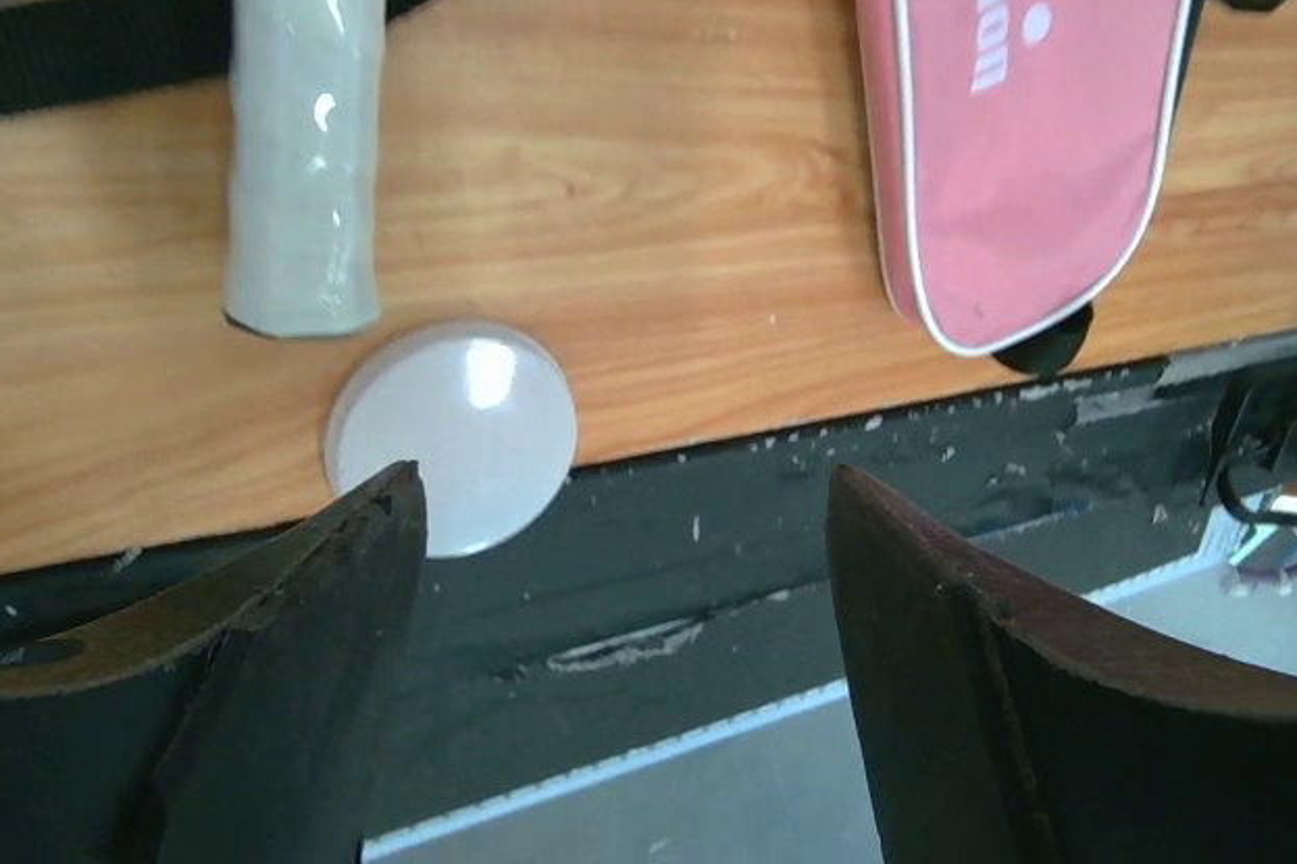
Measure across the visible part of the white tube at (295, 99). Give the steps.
Real size: about 2.4 cm
Edges: (234, 97), (377, 102)
Apparent size = sqrt((377 - 234)^2 + (102 - 97)^2) = 143 px
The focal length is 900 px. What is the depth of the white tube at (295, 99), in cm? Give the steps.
Depth = focal length * real size / apparent size = 900 * 2.4 / 143 = 15.1 cm
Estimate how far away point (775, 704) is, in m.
0.346
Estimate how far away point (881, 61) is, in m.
0.222
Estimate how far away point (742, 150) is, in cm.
23.8
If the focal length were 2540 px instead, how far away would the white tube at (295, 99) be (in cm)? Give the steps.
Depth = focal length * real size / apparent size = 2540 * 2.4 / 143 = 42.6 cm
